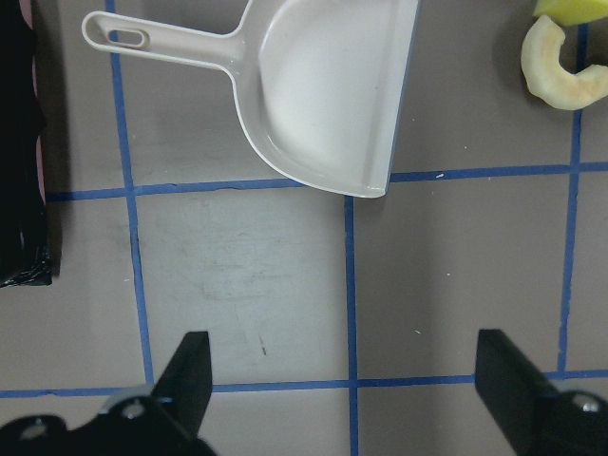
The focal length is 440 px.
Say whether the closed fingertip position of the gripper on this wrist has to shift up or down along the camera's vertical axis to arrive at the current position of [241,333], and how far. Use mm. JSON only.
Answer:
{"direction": "down", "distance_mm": 82}

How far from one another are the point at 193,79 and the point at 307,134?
0.421 ft

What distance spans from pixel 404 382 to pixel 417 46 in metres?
0.368

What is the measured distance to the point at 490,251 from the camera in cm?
48.6

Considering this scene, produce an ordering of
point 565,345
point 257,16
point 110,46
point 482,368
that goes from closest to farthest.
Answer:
1. point 482,368
2. point 110,46
3. point 257,16
4. point 565,345

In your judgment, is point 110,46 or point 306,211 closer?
point 110,46

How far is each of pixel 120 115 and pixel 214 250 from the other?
0.170 m

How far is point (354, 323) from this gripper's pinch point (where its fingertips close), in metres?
0.349

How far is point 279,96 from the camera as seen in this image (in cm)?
45.3

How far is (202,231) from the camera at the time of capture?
0.479 metres

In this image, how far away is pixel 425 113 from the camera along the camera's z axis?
18.05 inches

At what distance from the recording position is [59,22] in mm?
441

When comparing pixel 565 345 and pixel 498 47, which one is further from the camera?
pixel 565 345

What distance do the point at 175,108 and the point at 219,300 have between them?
0.210 m

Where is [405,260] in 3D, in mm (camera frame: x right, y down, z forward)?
(102, 37, 487)

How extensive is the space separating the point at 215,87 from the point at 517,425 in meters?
0.418

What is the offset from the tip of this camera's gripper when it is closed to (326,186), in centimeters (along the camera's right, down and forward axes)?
(0.3, -8.0, 29.0)

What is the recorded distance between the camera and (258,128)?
45.5 centimetres

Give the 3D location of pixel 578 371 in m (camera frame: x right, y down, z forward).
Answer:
(0.308, 0.168, 0.513)

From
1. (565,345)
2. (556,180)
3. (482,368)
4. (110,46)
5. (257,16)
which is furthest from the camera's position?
(565,345)

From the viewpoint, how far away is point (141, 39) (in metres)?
0.386

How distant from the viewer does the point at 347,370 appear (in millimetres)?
509

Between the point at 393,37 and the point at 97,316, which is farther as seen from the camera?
the point at 97,316

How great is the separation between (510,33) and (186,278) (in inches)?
16.68

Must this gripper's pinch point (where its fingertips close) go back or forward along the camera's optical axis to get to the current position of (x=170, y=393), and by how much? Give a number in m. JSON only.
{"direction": "back", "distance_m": 0.052}

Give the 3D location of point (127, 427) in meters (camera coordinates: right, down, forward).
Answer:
(-0.038, 0.041, 0.090)

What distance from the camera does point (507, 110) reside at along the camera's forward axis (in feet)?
1.508
